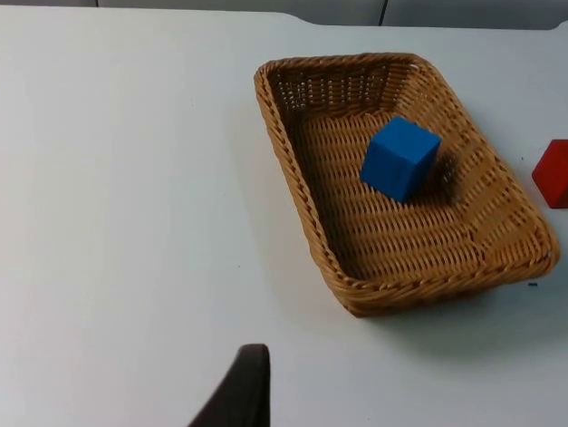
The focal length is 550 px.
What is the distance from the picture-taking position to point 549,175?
56.6 centimetres

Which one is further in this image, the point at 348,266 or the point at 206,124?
the point at 206,124

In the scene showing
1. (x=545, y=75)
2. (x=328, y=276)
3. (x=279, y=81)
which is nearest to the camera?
(x=328, y=276)

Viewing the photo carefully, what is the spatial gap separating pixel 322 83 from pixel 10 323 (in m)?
0.375

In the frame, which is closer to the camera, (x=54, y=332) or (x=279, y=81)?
(x=54, y=332)

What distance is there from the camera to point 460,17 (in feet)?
2.761

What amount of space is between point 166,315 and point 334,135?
268mm

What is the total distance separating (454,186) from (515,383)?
193 millimetres

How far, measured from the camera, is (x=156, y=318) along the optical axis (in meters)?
0.443

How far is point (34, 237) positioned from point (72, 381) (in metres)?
0.143

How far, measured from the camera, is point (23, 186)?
52.1 cm

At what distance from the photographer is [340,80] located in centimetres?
60.0

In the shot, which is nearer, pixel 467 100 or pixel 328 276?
pixel 328 276

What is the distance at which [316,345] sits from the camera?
439 mm

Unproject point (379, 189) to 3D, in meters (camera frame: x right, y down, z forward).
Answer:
(0.093, -0.024, 0.541)

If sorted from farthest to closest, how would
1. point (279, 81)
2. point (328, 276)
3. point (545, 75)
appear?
point (545, 75), point (279, 81), point (328, 276)

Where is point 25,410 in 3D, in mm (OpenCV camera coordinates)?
(-179, 136, 387)

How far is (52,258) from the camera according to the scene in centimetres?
47.1

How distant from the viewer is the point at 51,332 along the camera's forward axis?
427 mm

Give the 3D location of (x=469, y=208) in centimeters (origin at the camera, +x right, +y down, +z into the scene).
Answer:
(17.4, -0.5, 52.3)

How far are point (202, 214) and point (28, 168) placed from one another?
174mm

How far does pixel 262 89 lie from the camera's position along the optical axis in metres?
0.544

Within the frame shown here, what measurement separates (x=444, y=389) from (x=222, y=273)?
201 mm
